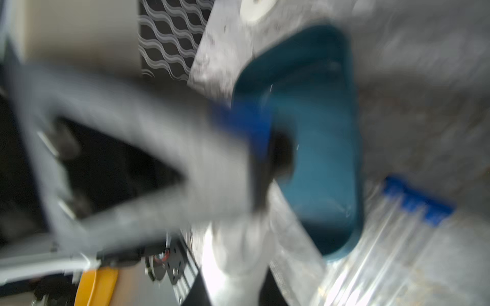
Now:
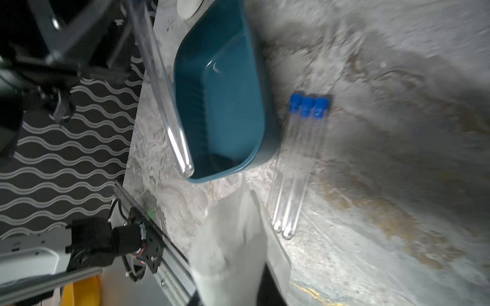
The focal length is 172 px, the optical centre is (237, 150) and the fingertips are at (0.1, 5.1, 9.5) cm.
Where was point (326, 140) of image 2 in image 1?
[435, 253]
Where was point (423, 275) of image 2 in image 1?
out of view
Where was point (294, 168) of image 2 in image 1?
[376, 266]
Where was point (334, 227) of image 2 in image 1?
out of view
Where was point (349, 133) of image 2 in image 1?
[475, 263]
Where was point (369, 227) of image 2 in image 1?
out of view
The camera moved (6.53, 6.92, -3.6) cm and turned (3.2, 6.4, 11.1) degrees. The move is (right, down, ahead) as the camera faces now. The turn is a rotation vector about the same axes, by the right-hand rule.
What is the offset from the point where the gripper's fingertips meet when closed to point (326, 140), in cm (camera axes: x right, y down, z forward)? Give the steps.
In image 1: (435, 253)
Lens distortion: small
With the camera's turn undone = (435, 253) rotated by (-3.2, -6.4, -11.1) degrees = (414, 218)
Shift in x = 414 - 326 = 88 px
Pixels from centre = 414 - 237 = 177 px
Depth = (focal length · move right - pixels from centre · move ahead) / shift = (172 · 6.53 - 177 · (-3.6)) / 88 = (1123.16 - (-637.2)) / 88 = 1760.36 / 88 = 20.0 cm
Right of the camera = (x - centre x) · depth / focal length = (326 - 237) · 20.0 / 172 = 10.3 cm
Down from the camera = (y - centre y) · depth / focal length = (140 - 150) · 20.0 / 172 = -1.2 cm
Offset = (right, down, depth) - fingertips = (10.3, -1.2, 20.0) - (0.1, 5.1, 9.5) = (10.2, -6.3, 10.5) cm
Is that point where the fingertips would close? no
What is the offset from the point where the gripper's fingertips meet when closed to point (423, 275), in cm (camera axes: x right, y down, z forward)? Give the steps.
In image 1: out of view, so can't triangulate
Estimated depth ≈ 13.8 cm
Right of the camera ≈ 15.0 cm
Down from the camera ≈ 9.4 cm
Offset = (right, down, depth) - fingertips = (15.0, 9.4, 13.8) - (0.1, 5.1, 9.5) = (14.9, 4.3, 4.3) cm
Is that point where the fingertips would close? no
